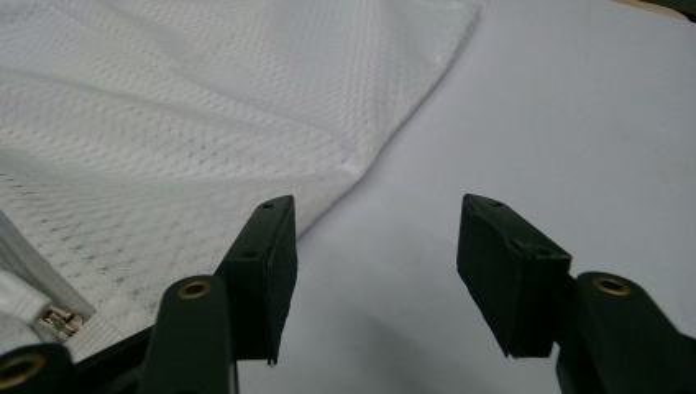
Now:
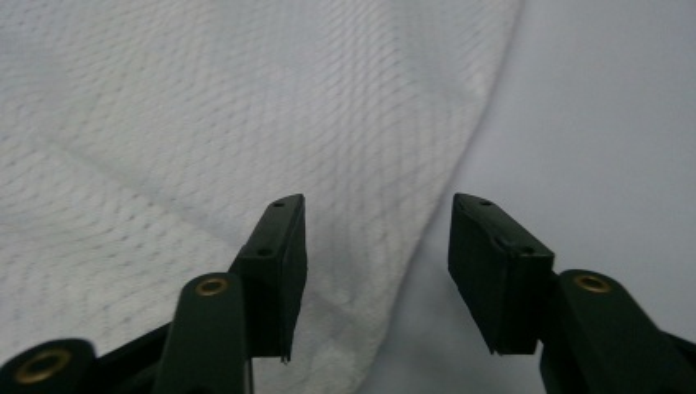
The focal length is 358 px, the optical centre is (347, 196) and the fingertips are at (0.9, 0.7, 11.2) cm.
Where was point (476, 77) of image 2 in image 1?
[438, 56]
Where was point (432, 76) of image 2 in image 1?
[410, 57]
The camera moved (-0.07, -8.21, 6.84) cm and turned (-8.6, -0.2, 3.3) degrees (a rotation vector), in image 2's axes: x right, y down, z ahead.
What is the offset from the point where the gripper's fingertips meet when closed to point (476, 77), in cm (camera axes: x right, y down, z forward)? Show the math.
Same point in image 1: (438, 56)
Lens distortion: small
Without the rotation = (438, 56) rotated by (8.6, 0.2, -3.3) degrees = (436, -16)
Disparity in y = -16 − 77 = -93 px
Pixels from centre = -16 − 196 = -212 px
Depth = (focal length × move down − pixels from centre × move ahead) ÷ disparity = (358 × (-8.21) − (-212) × 6.84) ÷ (-93) = (-2939.18 − (-1450.08)) ÷ (-93) = -1489.1 ÷ (-93) = 16.0 cm
Right of the camera = (x − centre x) × depth ÷ focal length = (476 − 347) × 16.0 ÷ 358 = 5.8 cm
Down from the camera = (y − centre y) × depth ÷ focal length = (77 − 196) × 16.0 ÷ 358 = -5.3 cm
Offset = (right, down, depth) − fingertips = (5.8, -5.3, 16.0) − (0.9, 0.7, 11.2) = (4.9, -6.0, 4.8) cm
Between the fingers? no
